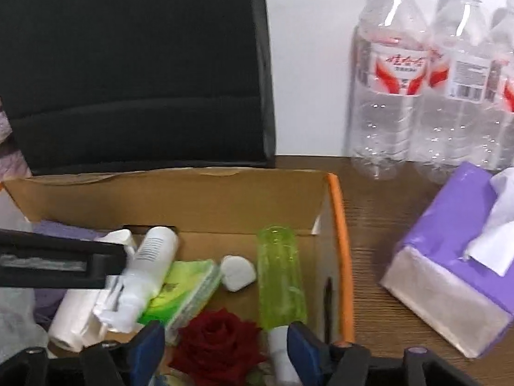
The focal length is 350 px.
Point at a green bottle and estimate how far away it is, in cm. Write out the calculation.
Position in the image: (279, 268)
Edge pixels: (260, 310), (306, 308)
Apparent span = √((306 - 260)² + (310 - 308)²) = 46 px
Physical span ≈ 3.1 cm
Depth = focal length × physical span / apparent span = 350 × 3.1 / 46 = 23.6 cm
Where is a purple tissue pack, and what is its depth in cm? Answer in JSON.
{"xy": [470, 304], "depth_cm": 17.6}
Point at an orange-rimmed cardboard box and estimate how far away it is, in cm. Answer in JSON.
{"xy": [217, 210], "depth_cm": 28.6}
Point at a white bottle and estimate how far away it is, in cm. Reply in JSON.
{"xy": [389, 65], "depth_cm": 23.8}
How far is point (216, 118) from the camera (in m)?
0.25
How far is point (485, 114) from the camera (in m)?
0.25
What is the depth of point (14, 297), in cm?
20.0
